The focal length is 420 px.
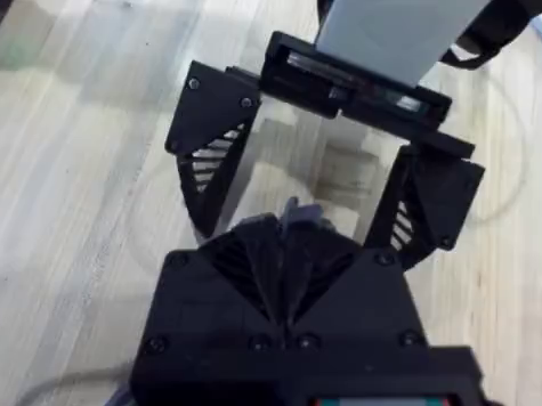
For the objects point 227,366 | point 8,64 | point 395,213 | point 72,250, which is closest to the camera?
point 227,366

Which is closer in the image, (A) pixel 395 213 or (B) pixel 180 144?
(B) pixel 180 144

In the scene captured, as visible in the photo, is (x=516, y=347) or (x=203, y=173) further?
(x=516, y=347)

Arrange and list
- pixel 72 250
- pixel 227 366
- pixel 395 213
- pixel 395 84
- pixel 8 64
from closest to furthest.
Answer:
pixel 227 366 → pixel 395 84 → pixel 395 213 → pixel 72 250 → pixel 8 64

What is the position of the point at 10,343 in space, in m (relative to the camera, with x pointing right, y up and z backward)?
(-0.174, -0.095, -0.284)

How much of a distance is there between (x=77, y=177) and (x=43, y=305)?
0.311ft

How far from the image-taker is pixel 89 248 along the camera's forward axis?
30.7 centimetres

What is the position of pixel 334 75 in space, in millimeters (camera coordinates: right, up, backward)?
(34, 67, -218)

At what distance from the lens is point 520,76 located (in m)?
0.395

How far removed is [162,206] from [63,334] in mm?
110

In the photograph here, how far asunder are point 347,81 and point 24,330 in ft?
0.870

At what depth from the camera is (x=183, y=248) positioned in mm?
314

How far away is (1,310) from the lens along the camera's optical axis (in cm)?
28.9

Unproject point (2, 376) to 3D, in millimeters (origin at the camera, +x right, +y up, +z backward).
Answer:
(-176, -114, -278)

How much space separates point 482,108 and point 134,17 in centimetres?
32.3

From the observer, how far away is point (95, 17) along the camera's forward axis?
360mm

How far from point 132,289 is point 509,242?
30.2cm

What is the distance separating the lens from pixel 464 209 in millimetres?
239

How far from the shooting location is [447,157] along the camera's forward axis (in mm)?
237

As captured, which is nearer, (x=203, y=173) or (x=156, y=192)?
(x=203, y=173)

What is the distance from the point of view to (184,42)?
1.193 ft

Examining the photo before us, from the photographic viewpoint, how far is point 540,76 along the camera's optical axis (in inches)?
15.64

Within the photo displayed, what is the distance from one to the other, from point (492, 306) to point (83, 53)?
15.42 inches
